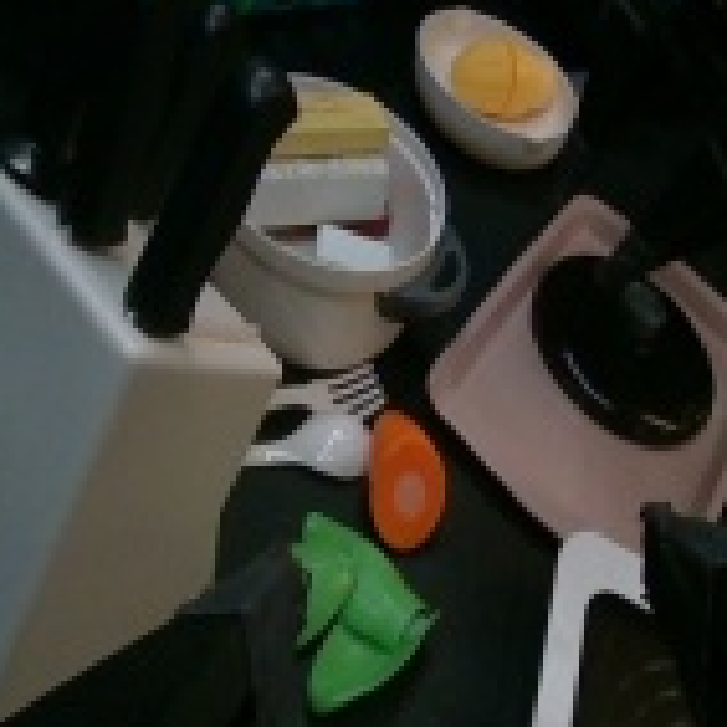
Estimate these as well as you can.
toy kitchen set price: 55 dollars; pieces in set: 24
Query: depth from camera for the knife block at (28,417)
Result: Roughly 19.2 centimetres.
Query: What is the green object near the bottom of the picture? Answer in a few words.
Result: A green toy vegetable
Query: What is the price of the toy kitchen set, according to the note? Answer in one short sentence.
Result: The toy kitchen set costs 55 dollars.
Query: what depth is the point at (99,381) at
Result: 18.2 centimetres, roughly.
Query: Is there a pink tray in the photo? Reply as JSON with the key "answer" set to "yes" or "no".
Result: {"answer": "yes"}
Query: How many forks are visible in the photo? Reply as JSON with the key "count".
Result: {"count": 1}
